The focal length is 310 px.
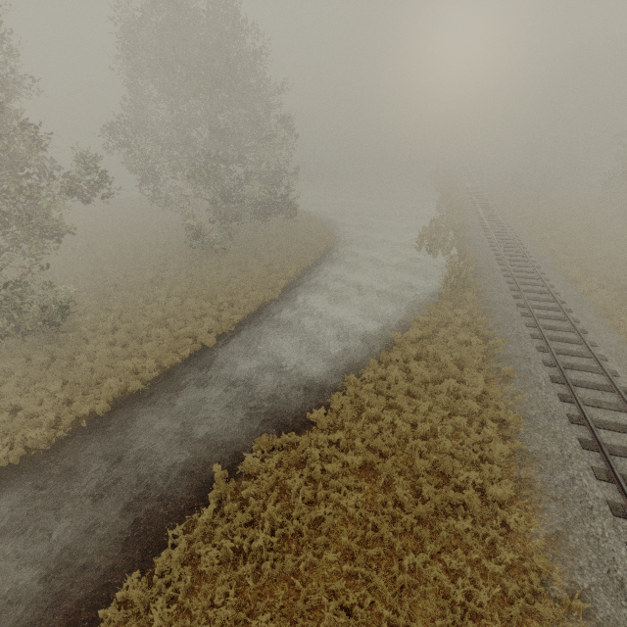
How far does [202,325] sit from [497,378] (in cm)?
1452

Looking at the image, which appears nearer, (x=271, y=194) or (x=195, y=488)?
(x=195, y=488)

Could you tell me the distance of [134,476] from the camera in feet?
33.2

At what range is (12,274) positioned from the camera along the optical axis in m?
24.3

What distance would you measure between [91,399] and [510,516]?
15.0m

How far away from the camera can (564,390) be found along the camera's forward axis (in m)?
11.6

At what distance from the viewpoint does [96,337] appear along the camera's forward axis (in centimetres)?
1593

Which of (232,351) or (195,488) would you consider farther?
(232,351)

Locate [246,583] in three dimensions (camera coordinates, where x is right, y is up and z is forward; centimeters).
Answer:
(-162, -652, 758)

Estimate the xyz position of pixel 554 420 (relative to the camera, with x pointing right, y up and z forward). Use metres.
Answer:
(8.11, -3.60, 10.53)

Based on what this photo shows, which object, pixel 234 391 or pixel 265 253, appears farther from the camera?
pixel 265 253

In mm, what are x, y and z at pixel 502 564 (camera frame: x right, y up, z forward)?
(4385, -5843, 7289)

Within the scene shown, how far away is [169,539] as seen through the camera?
8.21m

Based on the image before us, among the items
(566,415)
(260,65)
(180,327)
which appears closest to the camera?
(566,415)

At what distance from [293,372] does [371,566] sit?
7.69 metres

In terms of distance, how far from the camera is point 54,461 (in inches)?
419

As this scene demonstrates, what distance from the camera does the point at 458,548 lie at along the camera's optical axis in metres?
7.68

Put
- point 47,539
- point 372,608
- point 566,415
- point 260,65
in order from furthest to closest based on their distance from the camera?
point 260,65 → point 566,415 → point 47,539 → point 372,608

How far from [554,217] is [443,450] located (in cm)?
3333

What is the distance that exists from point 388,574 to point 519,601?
2801 mm

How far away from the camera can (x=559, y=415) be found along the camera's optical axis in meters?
10.6
